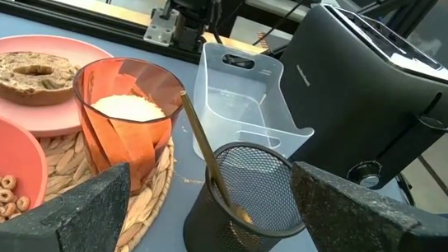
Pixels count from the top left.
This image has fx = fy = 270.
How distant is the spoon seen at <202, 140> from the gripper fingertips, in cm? 6.4 cm
